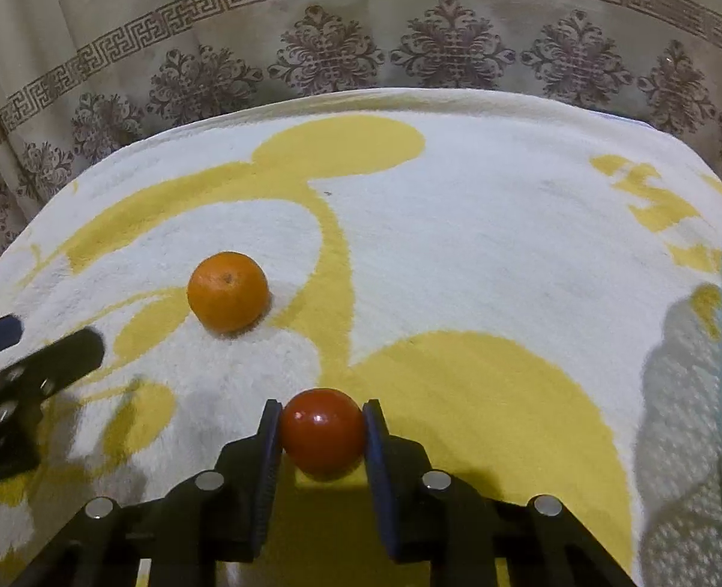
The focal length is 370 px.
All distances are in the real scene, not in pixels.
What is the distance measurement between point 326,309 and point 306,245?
50mm

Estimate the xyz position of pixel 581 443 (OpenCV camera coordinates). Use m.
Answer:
(0.085, 0.054, 0.113)

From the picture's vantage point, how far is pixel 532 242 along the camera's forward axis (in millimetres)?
184

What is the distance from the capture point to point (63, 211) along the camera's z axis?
319mm

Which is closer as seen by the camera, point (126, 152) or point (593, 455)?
point (593, 455)

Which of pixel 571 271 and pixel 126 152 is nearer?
pixel 571 271

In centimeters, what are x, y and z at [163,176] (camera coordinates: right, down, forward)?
(-18.5, -11.6, 30.5)

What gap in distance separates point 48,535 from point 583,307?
285mm

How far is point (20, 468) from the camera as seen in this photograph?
0.062 m

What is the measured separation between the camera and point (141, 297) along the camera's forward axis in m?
0.203

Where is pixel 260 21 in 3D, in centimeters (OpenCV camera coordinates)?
(-10.7, -32.6, 33.8)

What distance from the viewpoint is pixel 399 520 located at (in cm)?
6.7

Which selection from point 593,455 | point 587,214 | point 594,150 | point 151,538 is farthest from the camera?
point 594,150

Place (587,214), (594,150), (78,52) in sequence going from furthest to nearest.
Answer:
(78,52)
(594,150)
(587,214)

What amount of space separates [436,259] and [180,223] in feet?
0.606

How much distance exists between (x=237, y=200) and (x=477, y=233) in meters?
0.167

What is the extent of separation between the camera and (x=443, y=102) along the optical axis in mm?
316

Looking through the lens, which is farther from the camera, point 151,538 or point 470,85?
point 470,85

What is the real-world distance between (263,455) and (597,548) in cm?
8.4

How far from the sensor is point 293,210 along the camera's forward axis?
0.234 m

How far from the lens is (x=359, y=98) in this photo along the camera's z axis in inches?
13.56

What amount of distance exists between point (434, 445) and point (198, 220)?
217mm

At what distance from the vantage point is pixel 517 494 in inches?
4.19
